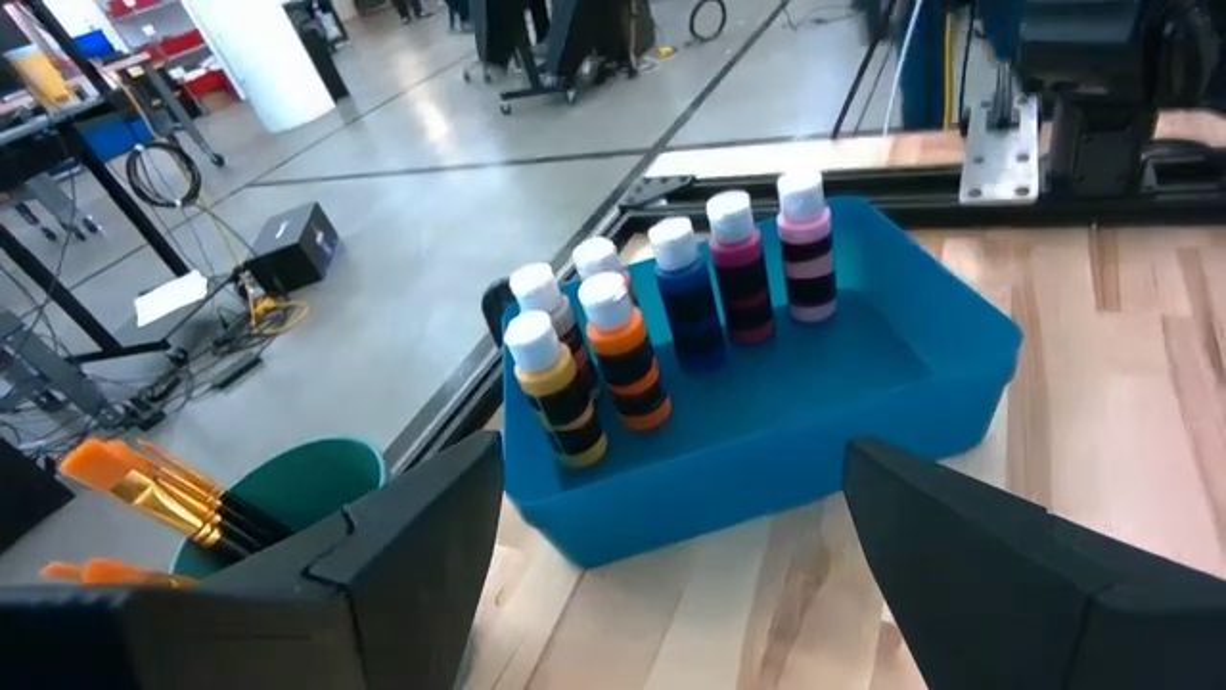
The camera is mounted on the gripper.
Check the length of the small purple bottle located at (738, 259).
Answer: It's about 10.4 centimeters long.
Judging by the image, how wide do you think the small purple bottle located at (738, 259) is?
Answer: I'd say 3.0 centimeters.
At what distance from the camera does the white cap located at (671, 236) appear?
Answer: Its depth is about 37.1 centimeters.
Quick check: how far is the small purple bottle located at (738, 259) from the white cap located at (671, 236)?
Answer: Estimated: 4.8 centimeters.
